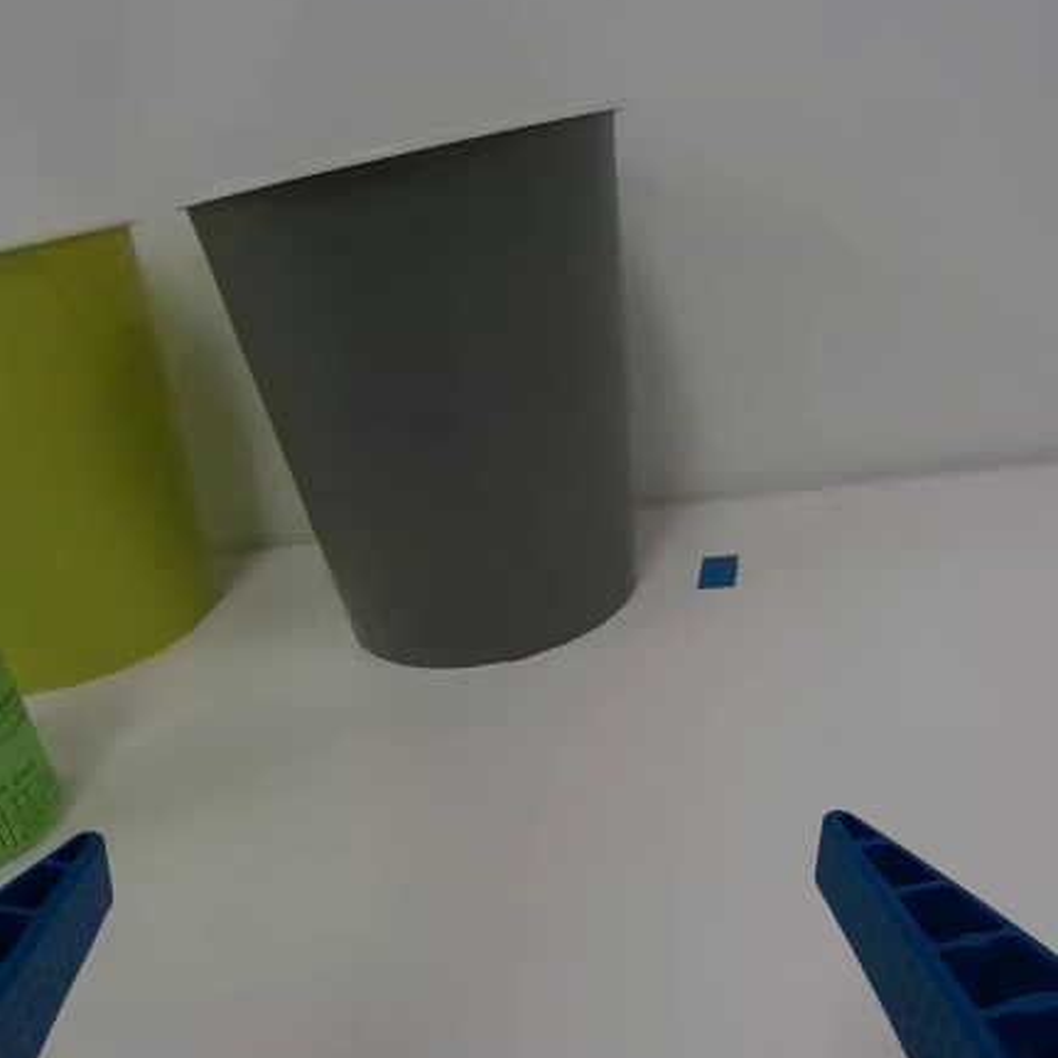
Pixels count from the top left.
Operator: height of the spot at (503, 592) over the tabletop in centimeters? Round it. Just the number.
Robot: 4
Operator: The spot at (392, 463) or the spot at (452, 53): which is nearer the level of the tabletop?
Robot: spot at (392, 463)
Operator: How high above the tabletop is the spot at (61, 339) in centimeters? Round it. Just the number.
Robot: 18
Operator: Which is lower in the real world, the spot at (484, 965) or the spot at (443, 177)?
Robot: spot at (484, 965)
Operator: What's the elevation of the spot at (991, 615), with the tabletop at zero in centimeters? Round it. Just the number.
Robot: 0
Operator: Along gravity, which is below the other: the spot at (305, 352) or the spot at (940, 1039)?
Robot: spot at (940, 1039)
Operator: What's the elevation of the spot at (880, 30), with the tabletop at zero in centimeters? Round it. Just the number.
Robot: 24
